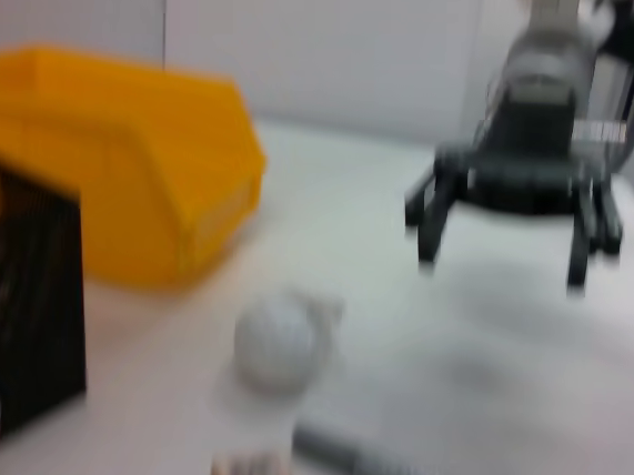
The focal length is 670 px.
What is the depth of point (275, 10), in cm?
86.4
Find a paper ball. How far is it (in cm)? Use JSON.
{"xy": [278, 341], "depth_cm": 35.5}
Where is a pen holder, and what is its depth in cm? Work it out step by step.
Pixel: (12, 286)
Opposite edges: (19, 175), (19, 427)
Size in pixels = 427 - 175 = 252 px
True size ≈ 12.4 cm
Distance = focal length * true size / size in pixels = 670 * 12.4 / 252 = 33.0 cm
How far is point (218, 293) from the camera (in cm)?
46.8
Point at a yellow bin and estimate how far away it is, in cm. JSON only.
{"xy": [108, 177], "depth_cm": 43.1}
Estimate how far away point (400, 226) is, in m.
0.608
